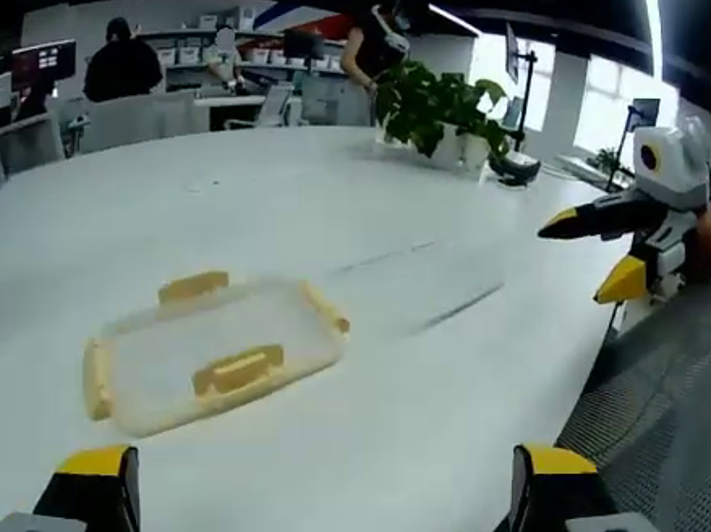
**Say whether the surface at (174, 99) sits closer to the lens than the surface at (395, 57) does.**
Yes

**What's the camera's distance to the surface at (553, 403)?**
About 222 millimetres

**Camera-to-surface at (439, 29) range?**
About 5220 millimetres

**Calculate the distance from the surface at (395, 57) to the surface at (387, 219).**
About 1479 millimetres

